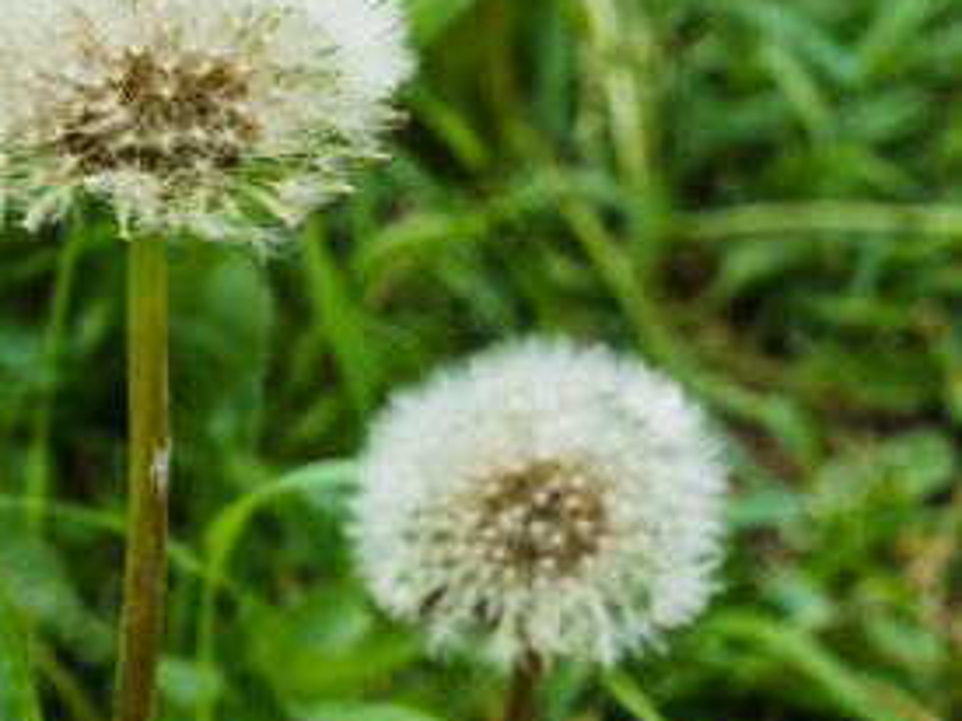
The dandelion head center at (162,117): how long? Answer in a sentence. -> It's about 0.7 inches long.
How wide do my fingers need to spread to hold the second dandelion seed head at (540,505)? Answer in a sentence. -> I'd estimate 1.8 inches.
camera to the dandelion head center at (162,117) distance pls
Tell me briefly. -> 9.5 inches.
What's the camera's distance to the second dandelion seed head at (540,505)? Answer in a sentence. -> Its depth is about 11.7 inches.
